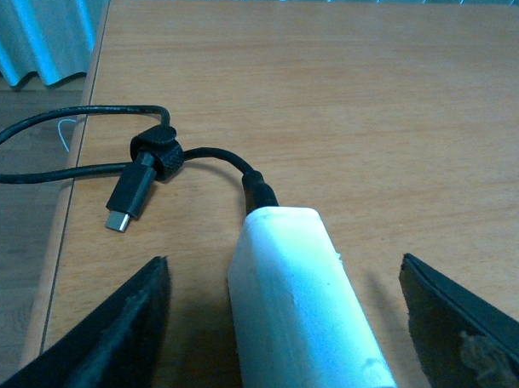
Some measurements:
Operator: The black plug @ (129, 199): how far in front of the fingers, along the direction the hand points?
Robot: Around 1.3 inches forward.
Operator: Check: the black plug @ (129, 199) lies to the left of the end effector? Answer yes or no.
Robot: Yes
